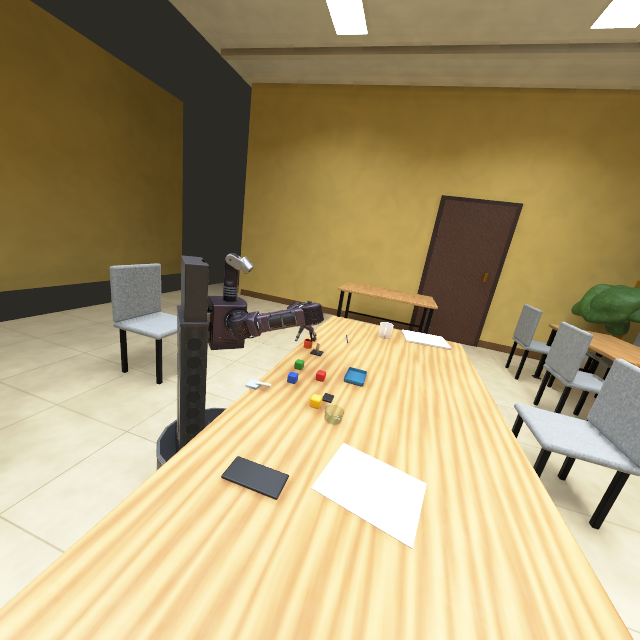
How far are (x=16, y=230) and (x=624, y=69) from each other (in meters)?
7.731

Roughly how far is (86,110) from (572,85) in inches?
267.52

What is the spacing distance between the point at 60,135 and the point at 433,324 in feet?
20.673

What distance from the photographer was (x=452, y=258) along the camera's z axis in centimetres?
436.7

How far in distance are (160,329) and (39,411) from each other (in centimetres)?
86.0

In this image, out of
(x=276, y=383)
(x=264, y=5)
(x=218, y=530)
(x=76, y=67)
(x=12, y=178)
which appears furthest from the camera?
(x=76, y=67)

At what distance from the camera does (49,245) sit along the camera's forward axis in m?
4.233

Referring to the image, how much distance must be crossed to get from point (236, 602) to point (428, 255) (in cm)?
467.3

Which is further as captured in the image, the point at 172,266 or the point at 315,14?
the point at 172,266

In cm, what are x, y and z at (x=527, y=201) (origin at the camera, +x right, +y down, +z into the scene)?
(294.2, -168.0, 399.1)

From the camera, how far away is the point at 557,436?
5.276 ft

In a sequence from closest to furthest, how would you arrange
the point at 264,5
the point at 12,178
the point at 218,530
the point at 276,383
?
the point at 218,530 < the point at 276,383 < the point at 264,5 < the point at 12,178

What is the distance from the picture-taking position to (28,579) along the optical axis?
1.022 m

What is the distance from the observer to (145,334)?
85.21 inches

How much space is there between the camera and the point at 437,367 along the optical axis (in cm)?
156.7

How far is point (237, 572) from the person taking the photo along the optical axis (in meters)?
0.507

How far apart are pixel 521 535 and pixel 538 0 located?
4.071 m

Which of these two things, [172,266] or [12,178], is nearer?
[12,178]

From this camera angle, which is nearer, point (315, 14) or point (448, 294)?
point (315, 14)

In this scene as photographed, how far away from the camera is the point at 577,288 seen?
4060mm

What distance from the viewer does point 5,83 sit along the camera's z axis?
11.329 feet

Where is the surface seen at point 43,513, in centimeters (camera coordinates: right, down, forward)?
(-121.9, 85.3, 124.1)

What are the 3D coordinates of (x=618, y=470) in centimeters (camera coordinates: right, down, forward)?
(154.5, 77.9, 145.7)
